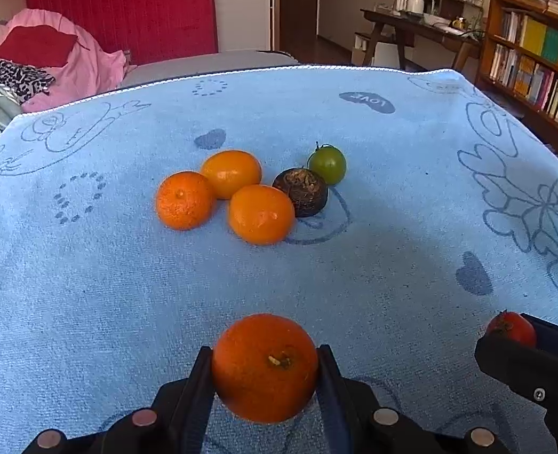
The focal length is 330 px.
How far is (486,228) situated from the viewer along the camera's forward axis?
0.234 metres

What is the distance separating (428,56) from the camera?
2.290 m

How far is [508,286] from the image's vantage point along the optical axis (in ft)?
0.632

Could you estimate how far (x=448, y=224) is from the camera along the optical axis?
0.235 m

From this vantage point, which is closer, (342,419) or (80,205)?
(342,419)

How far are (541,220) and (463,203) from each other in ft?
0.310

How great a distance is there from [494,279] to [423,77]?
470mm

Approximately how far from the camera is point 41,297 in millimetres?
167

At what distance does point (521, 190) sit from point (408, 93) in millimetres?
225

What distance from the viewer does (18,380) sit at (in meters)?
0.126

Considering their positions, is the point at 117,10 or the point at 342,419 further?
the point at 117,10

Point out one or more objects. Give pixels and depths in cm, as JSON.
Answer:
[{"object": "dark brown fruit", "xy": [301, 192], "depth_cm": 22.1}, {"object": "green tomato", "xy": [327, 164], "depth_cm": 24.7}, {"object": "blue towel", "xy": [109, 303], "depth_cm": 17.0}]

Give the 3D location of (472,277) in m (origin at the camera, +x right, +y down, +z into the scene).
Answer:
(0.135, 0.031, 0.198)

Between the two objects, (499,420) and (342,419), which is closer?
(342,419)

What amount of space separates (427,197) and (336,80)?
11.01 inches

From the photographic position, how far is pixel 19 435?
0.103 metres

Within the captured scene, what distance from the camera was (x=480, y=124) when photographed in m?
0.376

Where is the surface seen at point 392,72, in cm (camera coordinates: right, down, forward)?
(20.0, -27.7, 51.1)
